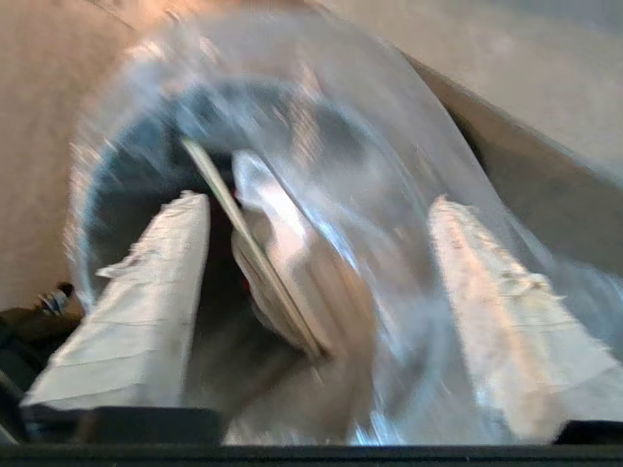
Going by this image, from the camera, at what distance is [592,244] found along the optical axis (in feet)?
1.36

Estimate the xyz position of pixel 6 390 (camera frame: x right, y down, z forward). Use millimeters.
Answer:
(-337, 173, 436)

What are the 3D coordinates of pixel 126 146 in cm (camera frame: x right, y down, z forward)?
(-8.9, -4.1, 19.4)

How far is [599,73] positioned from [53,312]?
26.72 inches

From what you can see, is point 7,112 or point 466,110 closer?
point 466,110

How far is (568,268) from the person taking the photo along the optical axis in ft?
1.39

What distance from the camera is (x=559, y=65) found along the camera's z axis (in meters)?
0.40

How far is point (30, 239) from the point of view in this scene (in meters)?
0.71

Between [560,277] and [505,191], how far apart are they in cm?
10.0

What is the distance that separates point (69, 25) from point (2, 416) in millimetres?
519

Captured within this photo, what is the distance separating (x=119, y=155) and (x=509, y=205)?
37.6 centimetres

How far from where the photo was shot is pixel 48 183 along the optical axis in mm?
660

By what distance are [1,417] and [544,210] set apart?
0.59 metres

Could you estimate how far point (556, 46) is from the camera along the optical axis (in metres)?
0.40

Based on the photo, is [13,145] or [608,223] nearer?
[608,223]

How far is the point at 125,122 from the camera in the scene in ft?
0.60

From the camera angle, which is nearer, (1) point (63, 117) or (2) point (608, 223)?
(2) point (608, 223)

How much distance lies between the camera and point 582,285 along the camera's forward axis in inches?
16.59

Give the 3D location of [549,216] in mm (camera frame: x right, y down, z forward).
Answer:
(233, -16, 423)

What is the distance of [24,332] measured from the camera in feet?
1.67

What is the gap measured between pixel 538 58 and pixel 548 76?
0.061 ft
